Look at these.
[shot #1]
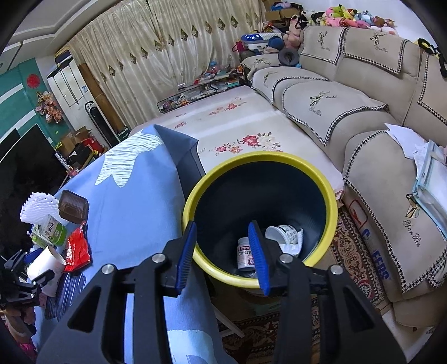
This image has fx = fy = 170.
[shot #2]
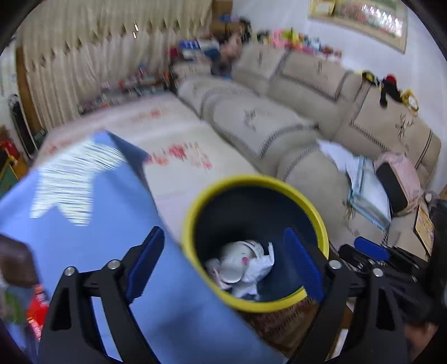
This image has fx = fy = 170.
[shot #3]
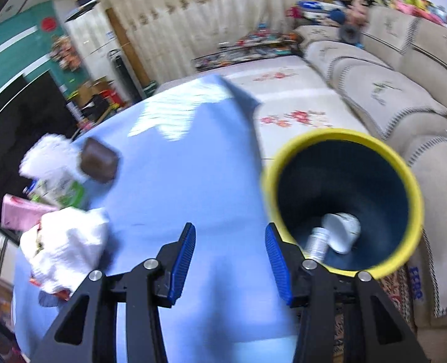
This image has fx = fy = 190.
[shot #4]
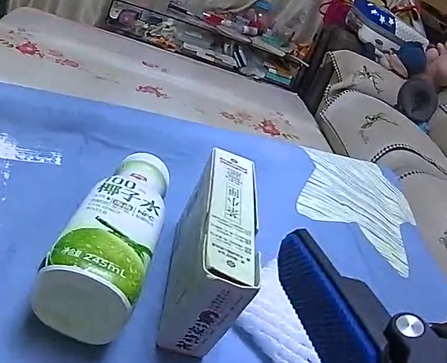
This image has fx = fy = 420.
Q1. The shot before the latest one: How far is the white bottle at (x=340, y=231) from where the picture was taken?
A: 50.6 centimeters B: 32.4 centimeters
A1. B

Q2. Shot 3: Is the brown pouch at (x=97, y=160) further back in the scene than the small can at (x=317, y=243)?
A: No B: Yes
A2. A

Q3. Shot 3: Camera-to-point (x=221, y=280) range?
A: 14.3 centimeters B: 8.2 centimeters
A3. A

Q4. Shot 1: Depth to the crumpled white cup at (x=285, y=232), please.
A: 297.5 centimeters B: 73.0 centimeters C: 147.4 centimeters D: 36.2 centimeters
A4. D

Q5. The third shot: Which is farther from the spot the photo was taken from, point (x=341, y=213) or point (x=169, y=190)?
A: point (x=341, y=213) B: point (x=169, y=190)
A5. A

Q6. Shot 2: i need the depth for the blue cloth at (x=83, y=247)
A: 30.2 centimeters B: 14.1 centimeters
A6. B

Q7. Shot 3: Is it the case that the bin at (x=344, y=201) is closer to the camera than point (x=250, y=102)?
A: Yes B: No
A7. A

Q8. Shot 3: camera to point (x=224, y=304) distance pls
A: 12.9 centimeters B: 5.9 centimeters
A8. A

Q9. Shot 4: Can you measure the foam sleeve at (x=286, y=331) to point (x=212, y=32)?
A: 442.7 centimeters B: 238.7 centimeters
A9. B

